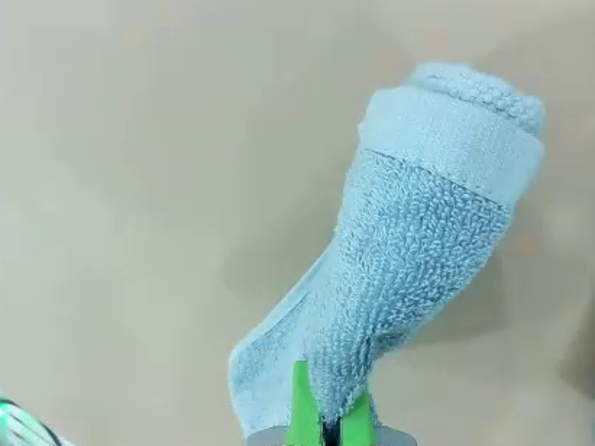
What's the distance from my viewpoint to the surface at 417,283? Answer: 12.5 cm, roughly.
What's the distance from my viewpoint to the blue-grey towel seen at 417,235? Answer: 12.2 cm, roughly.
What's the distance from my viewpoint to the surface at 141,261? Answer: 37.9 cm, roughly.
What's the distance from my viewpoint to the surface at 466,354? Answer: 29.9 cm, roughly.
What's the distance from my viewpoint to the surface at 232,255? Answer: 34.9 cm, roughly.
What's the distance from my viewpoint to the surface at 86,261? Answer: 40.0 cm, roughly.
